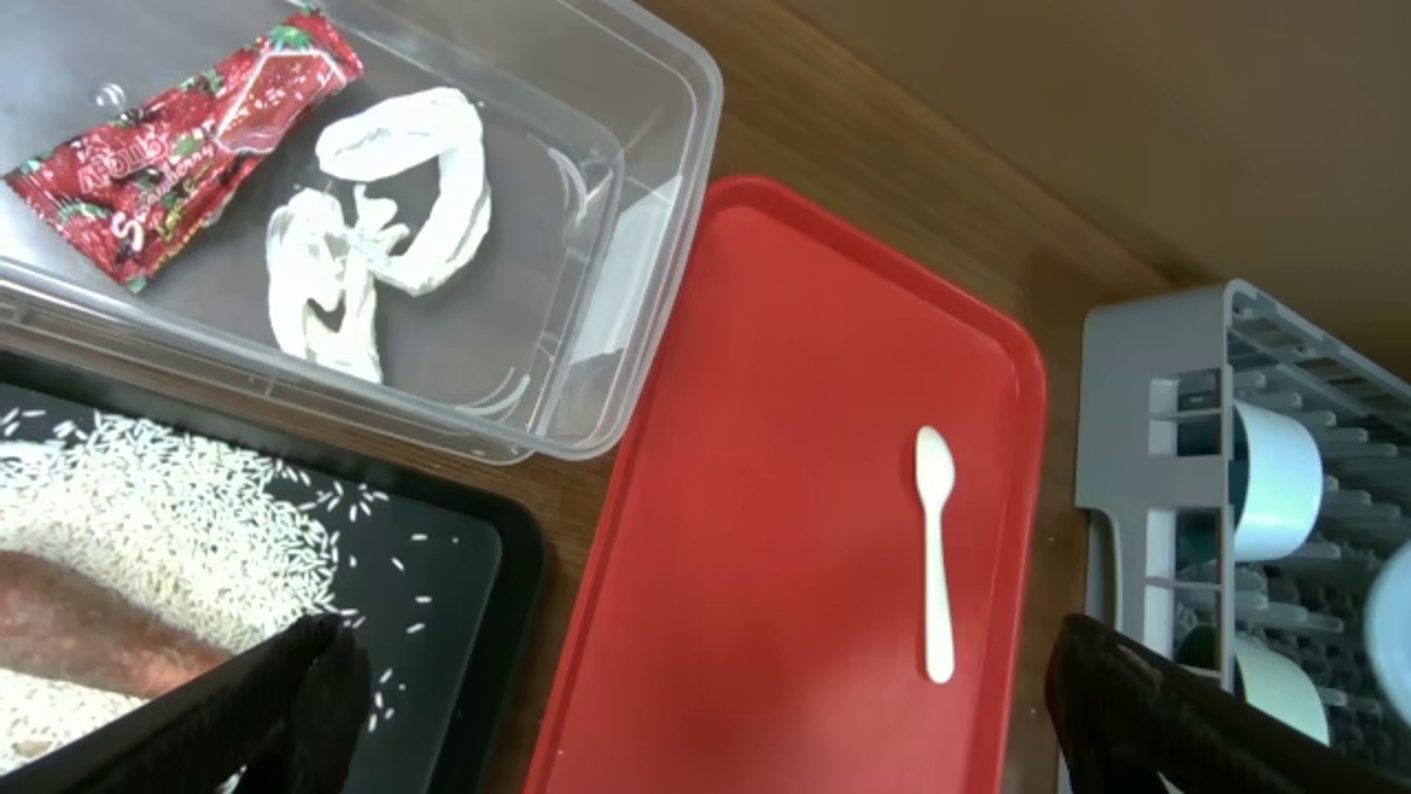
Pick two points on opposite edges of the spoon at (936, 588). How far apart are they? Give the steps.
True size ≈ 15.6 cm
Edges: (936, 431), (936, 682)
Size in the image = 682 - 431 = 251 px
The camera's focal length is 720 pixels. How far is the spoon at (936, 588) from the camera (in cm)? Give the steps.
Depth = focal length * true size / size in the image = 720 * 15.6 / 251 = 44.7 cm
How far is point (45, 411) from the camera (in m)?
0.26
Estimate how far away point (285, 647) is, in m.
0.08
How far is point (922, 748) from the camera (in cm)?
43.1
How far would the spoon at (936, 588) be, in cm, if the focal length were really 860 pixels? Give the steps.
Depth = focal length * true size / size in the image = 860 * 15.6 / 251 = 53.5 cm
